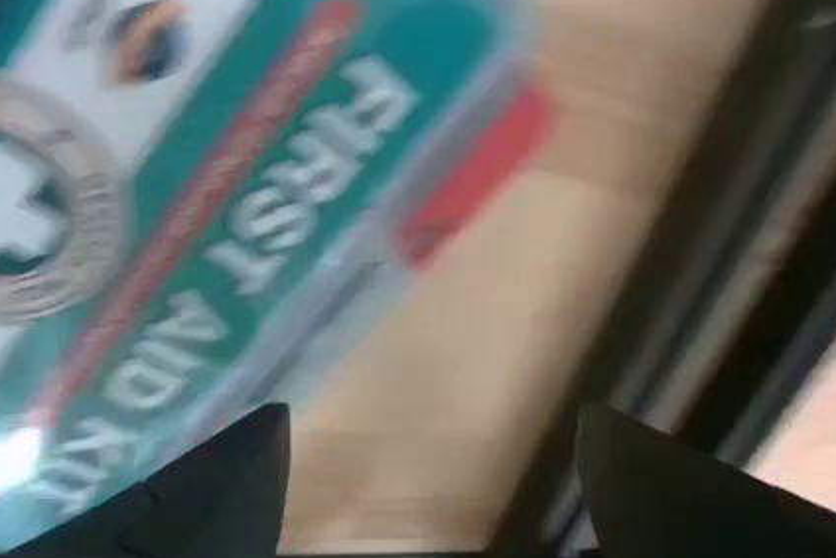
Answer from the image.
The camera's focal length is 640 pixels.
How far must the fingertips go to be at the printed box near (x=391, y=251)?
around 6.8 cm

